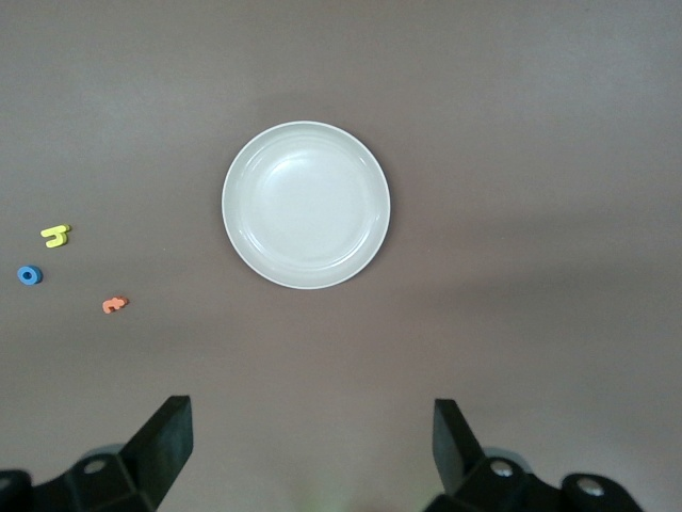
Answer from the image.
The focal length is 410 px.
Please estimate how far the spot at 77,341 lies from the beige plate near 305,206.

0.372 m.

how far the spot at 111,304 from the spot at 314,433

0.331 m.

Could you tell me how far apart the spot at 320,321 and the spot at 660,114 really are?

0.475 m.

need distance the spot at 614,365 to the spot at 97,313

0.700 m.

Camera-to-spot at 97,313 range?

0.552 m.

